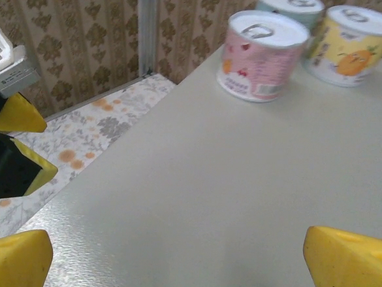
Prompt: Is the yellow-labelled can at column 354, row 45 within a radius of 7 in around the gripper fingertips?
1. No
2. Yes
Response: 1

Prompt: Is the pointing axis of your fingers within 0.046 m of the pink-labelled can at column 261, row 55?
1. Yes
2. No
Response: 2

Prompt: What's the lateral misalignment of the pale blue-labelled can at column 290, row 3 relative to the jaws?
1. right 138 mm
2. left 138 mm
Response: 1

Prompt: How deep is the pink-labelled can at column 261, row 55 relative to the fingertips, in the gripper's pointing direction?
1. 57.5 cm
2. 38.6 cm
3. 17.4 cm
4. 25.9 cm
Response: 3

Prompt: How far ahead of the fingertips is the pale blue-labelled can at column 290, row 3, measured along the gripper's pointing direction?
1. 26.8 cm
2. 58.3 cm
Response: 1

